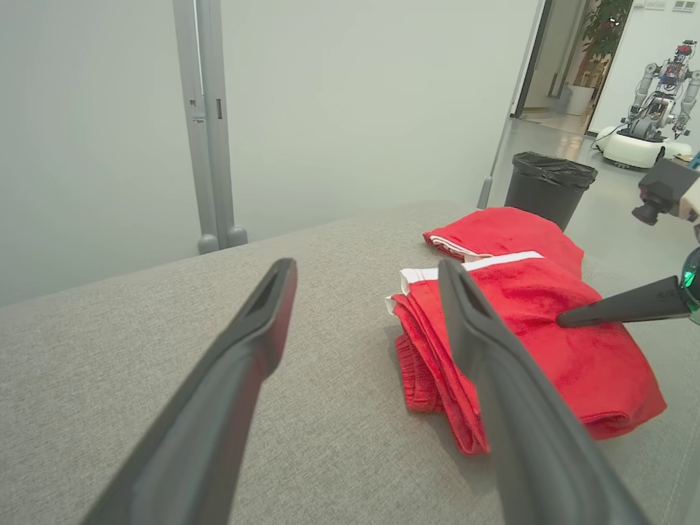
Give me the depth of the point at column 412, row 177. Report lengths in inches. Answer: 41.6 in
Give me the depth of the black bin at column 549, row 181. Report lengths in inches. Answer: 45.6 in
Give me the depth of the point at column 181, row 85. Report lengths in inches. Answer: 23.2 in
Give me the depth of the point at column 430, row 91. Report lengths in inches. Answer: 37.3 in
Give me the depth of the point at column 177, row 247. Report lengths in inches. Answer: 28.0 in
